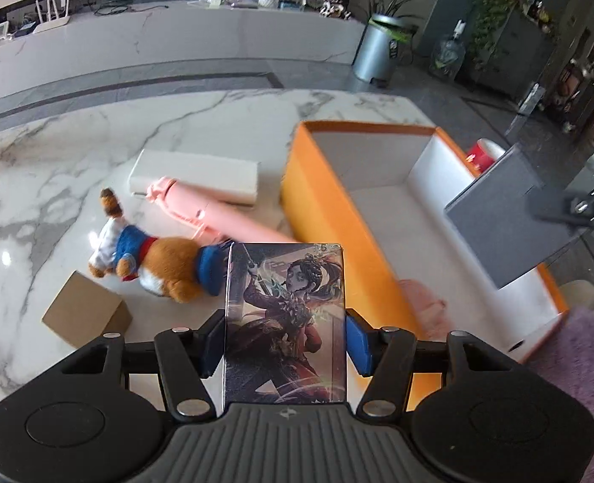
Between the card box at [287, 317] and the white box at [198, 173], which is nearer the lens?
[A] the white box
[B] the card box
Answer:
[B] the card box
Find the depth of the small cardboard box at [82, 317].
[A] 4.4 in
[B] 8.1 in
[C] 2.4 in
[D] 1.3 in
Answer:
[B] 8.1 in
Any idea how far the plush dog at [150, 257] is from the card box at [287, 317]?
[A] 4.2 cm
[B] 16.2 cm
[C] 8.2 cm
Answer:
[B] 16.2 cm
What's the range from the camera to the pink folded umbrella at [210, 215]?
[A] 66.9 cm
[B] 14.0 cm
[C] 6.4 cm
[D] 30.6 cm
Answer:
[D] 30.6 cm
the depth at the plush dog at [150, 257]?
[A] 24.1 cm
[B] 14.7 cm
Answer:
[A] 24.1 cm
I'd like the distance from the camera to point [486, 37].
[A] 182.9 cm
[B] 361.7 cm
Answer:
[A] 182.9 cm
